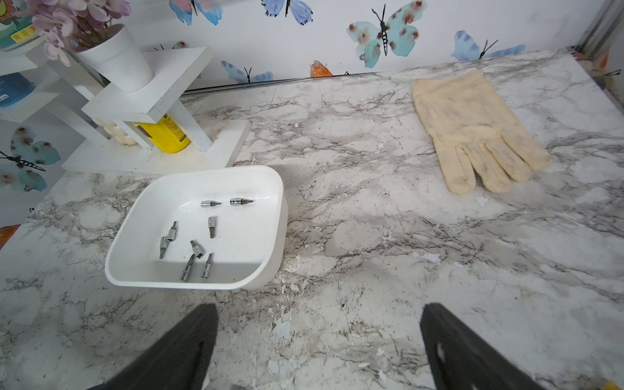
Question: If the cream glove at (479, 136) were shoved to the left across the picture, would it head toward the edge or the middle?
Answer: the middle

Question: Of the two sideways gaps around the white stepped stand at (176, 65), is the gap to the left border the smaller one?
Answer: yes

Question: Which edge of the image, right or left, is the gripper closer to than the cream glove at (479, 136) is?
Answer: left

